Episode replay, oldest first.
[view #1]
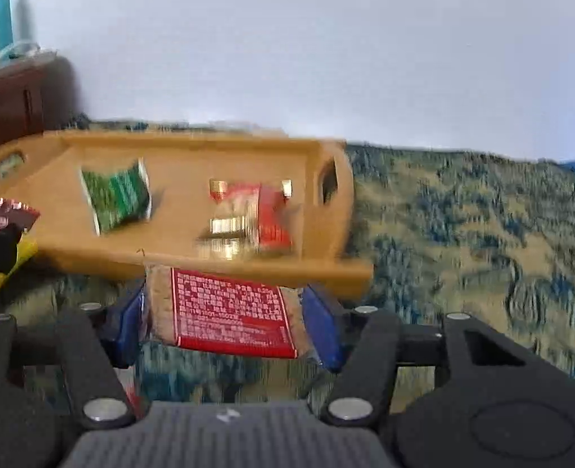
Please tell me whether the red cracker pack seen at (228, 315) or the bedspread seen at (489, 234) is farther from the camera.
bedspread

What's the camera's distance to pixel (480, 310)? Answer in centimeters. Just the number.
25.2

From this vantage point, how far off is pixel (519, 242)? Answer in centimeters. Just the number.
32.9

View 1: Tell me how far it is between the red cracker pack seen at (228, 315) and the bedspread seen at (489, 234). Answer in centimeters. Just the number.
28.8

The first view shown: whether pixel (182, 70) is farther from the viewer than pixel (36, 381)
yep

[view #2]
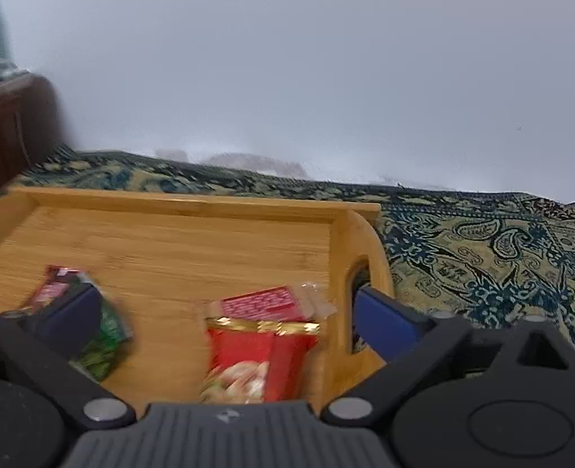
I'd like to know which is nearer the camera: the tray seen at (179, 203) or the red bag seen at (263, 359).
red bag

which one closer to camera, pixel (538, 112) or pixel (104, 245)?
pixel (104, 245)

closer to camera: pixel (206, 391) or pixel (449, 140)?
pixel (206, 391)

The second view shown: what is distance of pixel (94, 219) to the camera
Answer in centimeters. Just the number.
36.2

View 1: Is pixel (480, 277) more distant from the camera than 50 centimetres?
nope

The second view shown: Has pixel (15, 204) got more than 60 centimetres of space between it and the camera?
nope

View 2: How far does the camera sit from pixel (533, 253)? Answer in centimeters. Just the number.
34.2

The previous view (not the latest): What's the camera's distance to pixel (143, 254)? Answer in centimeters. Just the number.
24.6

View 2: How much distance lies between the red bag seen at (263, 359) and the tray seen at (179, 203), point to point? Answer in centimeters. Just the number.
21.2

